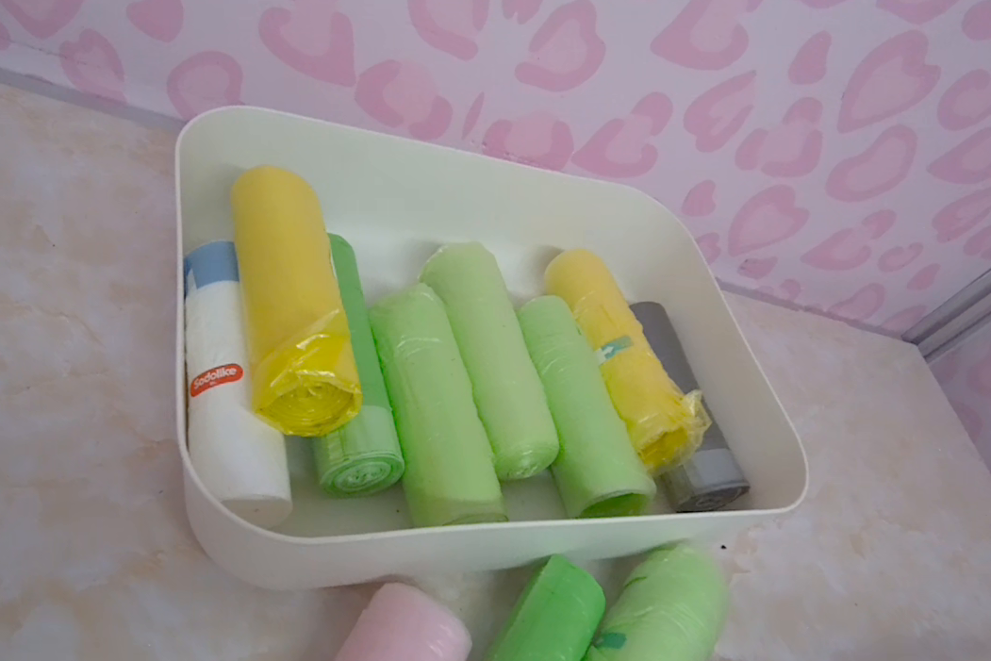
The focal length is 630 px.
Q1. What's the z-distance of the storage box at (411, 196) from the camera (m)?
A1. 0.432 metres

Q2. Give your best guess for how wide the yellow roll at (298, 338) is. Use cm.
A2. 4.5 centimetres

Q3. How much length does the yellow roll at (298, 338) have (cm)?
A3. 13.3 centimetres

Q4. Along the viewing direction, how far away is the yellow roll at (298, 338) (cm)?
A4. 27.4 centimetres

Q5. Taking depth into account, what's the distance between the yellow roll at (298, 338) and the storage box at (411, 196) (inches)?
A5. 7.7 inches

